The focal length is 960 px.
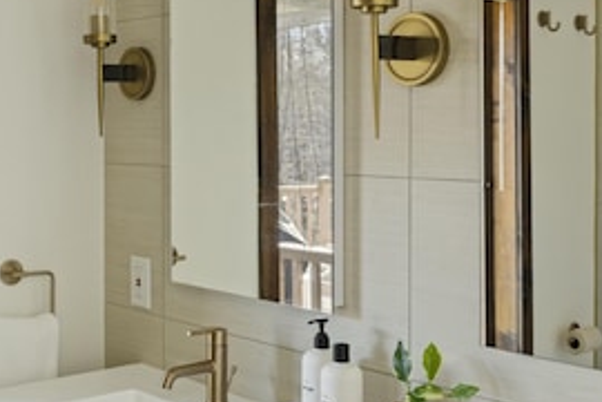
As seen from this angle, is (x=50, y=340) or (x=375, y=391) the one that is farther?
(x=50, y=340)

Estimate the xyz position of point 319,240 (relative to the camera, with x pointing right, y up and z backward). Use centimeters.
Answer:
(3, -7, -177)

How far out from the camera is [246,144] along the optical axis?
190cm

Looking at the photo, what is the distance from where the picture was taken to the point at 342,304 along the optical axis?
175cm

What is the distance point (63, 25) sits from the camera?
7.08ft

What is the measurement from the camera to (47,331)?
2079 mm

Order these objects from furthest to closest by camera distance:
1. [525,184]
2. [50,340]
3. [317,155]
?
[50,340] > [317,155] > [525,184]

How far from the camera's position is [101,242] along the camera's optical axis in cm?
227

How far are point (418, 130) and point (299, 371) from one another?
1.68ft

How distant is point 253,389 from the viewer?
6.32 ft

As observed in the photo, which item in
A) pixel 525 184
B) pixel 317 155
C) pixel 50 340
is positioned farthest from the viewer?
pixel 50 340

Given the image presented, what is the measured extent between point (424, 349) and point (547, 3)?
0.57 m

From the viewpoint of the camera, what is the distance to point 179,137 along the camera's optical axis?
2.03 metres

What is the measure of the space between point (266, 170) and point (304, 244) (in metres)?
0.17

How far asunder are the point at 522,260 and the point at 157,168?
2.94 feet

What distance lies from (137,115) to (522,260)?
39.2 inches

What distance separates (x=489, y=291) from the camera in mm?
1537

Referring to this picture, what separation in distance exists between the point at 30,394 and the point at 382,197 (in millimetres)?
841

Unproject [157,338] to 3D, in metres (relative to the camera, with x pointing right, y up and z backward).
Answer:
(-0.32, -0.31, -2.13)

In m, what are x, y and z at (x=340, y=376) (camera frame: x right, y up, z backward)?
(0.06, -0.28, -1.56)

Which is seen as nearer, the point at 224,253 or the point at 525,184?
the point at 525,184

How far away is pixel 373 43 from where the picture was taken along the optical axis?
1659 millimetres
